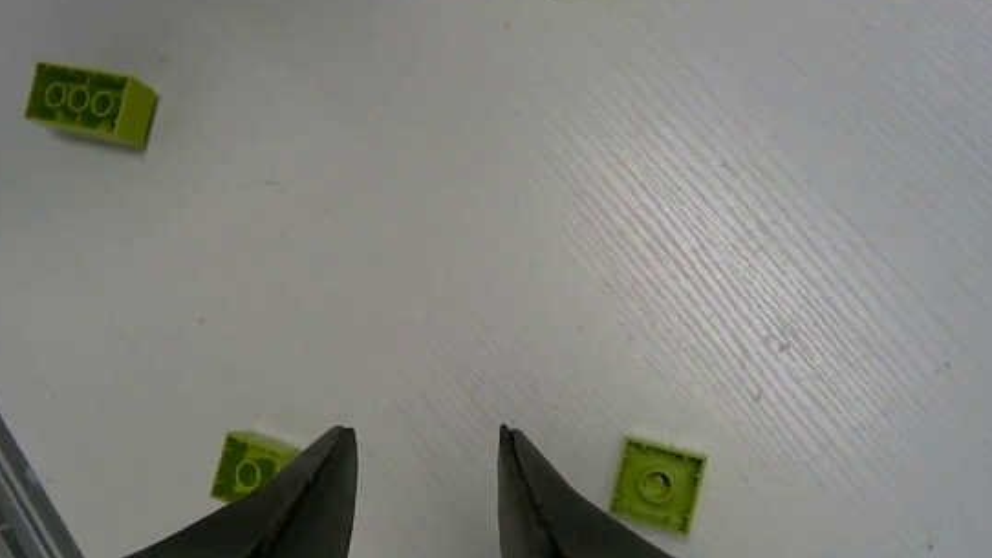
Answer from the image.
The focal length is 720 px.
At what distance from the camera does the lime two-by-three brick at (x=83, y=103) appear, in m?
0.380 metres
Let me know the depth of the small lime brick at (x=657, y=483). Use m.
0.288 metres
Planning a pinch grasp on the small lime brick at (x=657, y=483): how wide is it, in m?
0.032 metres
I'd like to know the distance between the lime two-by-three brick at (x=83, y=103) and the small lime brick at (x=657, y=483). Use m.
0.350 metres
